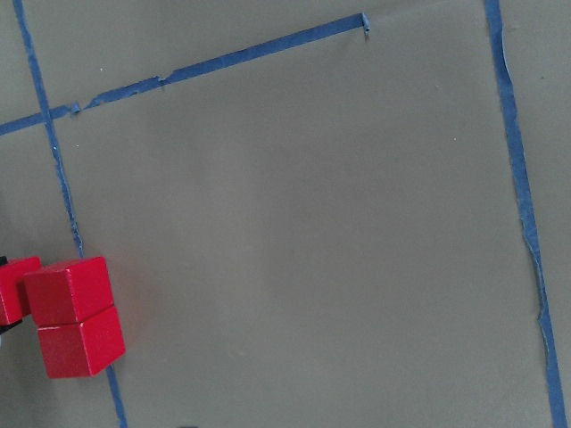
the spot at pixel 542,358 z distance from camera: 32.1cm.
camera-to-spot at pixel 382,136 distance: 32.9cm.
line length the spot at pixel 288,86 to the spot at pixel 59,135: 22.9cm.
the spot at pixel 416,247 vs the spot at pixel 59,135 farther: The spot at pixel 59,135.
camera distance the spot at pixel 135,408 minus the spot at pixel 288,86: 7.3cm.
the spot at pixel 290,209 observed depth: 35.3cm.
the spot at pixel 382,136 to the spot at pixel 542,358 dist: 21.4cm.
